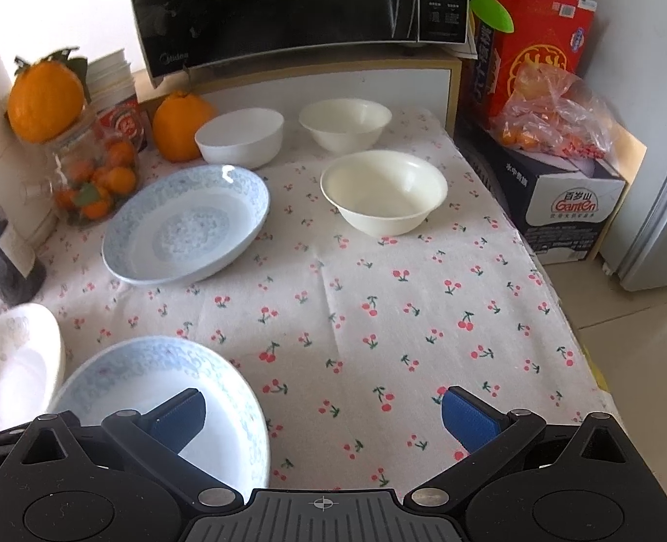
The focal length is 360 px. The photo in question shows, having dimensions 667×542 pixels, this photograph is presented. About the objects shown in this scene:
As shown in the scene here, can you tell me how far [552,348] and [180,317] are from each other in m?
0.297

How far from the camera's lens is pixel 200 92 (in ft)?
1.540

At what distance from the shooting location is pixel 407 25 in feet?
1.310

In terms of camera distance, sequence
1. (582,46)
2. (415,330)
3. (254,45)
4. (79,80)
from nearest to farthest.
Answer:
(415,330) < (79,80) < (254,45) < (582,46)

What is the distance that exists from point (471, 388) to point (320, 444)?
0.353 feet

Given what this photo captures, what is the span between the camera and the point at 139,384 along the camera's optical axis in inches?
8.98

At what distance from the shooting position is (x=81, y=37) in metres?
0.357

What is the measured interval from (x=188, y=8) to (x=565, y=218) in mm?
709

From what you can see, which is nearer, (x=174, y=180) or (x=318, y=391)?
(x=318, y=391)

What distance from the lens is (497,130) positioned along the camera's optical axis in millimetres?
613

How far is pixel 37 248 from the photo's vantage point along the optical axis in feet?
1.165

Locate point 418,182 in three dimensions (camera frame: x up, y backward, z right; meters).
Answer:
(0.086, -0.339, 0.082)

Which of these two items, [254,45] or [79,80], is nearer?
[79,80]

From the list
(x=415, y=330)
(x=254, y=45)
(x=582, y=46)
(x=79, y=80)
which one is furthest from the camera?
(x=582, y=46)

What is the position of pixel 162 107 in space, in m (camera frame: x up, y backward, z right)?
(0.217, -0.401, -0.217)

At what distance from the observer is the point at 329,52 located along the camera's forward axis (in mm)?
494

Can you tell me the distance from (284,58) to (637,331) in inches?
33.41

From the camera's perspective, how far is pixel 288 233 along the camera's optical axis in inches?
13.28

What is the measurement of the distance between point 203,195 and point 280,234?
0.113 m

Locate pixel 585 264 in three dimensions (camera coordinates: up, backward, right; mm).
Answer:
(29, -696, 582)

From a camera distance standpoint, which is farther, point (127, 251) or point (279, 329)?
point (127, 251)

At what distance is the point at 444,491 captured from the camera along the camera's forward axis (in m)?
0.055

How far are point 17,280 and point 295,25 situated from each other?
0.445 metres
